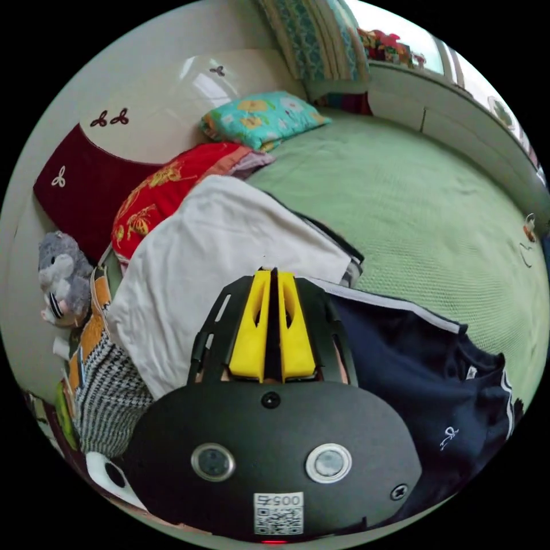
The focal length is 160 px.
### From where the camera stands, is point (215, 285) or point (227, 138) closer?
point (215, 285)

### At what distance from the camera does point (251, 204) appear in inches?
7.0

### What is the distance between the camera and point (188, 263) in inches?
6.6

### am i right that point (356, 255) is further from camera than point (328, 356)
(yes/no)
Yes

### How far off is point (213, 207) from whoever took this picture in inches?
7.1

